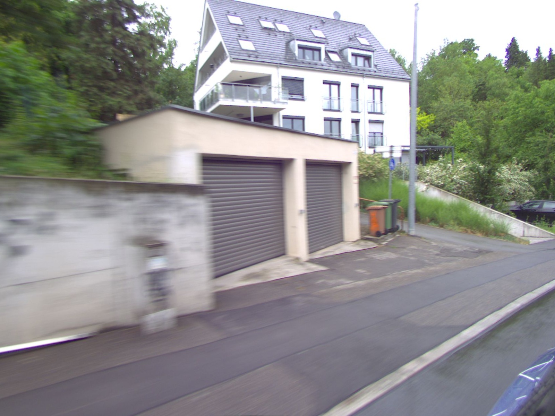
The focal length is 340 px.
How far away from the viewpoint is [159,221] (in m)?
3.90

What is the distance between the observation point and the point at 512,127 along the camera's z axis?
33033mm

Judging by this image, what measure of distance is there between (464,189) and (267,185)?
16468 mm

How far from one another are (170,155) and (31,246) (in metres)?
2.31

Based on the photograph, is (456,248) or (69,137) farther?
(456,248)

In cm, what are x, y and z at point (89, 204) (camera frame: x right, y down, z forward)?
(-192, -3, 339)

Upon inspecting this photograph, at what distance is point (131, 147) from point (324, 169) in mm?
5382

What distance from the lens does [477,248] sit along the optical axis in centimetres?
1110

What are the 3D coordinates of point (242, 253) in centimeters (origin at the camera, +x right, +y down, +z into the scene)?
(-67, 84, 653)

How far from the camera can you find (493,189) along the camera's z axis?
1965 cm

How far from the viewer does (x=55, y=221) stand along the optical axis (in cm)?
318

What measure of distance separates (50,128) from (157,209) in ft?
11.8

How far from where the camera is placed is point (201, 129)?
17.3ft

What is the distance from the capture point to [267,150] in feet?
22.1

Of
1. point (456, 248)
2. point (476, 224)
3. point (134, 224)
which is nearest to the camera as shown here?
point (134, 224)

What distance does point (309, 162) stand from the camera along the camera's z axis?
29.0ft

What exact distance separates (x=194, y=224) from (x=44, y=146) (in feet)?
11.3

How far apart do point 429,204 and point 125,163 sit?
13694 mm

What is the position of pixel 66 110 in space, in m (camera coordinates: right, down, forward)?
(-4.04, -1.80, 6.31)

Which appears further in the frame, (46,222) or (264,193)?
(264,193)

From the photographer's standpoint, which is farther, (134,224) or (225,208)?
(225,208)

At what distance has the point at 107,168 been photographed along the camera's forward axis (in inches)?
233

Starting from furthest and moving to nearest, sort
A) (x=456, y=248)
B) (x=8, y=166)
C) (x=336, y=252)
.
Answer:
(x=456, y=248), (x=336, y=252), (x=8, y=166)
